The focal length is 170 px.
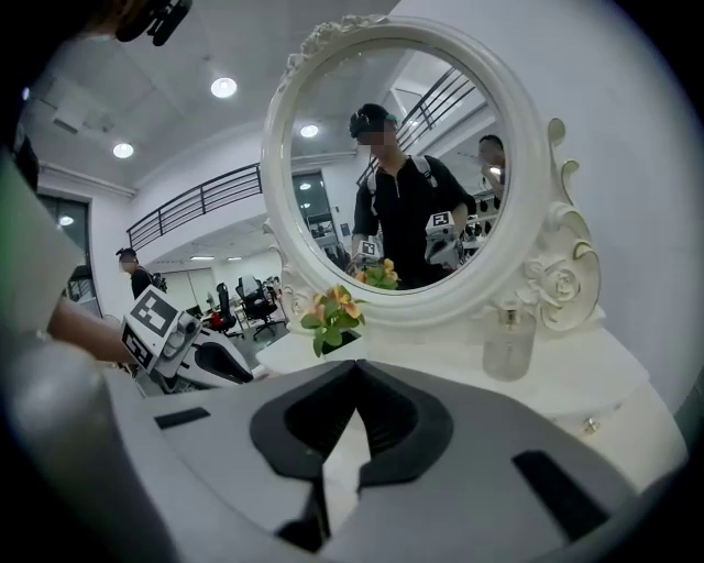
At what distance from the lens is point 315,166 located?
11.371 ft

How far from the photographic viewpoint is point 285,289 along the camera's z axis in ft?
1.408

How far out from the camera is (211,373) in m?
0.168

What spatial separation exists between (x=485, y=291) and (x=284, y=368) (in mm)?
387

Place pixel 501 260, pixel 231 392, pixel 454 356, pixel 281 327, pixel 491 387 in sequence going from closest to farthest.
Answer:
pixel 231 392 < pixel 491 387 < pixel 501 260 < pixel 454 356 < pixel 281 327

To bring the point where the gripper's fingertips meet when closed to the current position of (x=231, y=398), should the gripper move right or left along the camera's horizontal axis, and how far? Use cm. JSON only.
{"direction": "left", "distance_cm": 3.9}

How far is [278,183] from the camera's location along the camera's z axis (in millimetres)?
364

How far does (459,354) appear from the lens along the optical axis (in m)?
0.230

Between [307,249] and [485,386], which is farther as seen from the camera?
[307,249]

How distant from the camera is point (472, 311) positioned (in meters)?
0.221

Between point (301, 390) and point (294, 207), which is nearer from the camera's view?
point (301, 390)

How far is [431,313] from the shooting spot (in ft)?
0.809

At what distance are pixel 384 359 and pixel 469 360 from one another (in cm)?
14.1

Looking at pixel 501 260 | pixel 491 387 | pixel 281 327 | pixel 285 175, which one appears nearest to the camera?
pixel 491 387

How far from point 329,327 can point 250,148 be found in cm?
477.5

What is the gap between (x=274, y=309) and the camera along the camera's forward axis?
296.1 centimetres

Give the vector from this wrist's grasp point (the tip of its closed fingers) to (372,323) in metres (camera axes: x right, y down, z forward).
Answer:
(0.039, 0.032, 0.204)

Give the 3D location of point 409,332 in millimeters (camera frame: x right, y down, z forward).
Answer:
(97, 97, 284)

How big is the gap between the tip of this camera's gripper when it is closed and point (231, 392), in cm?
7.1

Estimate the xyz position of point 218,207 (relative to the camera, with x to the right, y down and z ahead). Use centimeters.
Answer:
(-310.3, -162.6, 296.2)

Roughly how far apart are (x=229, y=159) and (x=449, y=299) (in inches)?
194.07

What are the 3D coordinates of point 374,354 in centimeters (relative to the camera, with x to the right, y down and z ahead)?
(3.6, 14.4, 30.0)

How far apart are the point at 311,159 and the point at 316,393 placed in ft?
14.895

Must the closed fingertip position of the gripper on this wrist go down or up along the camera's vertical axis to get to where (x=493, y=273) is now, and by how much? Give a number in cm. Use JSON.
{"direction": "up", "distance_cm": 6.1}

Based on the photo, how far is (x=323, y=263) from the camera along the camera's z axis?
374 mm

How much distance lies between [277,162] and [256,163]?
410.5 cm

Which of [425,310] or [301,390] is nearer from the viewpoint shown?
[301,390]
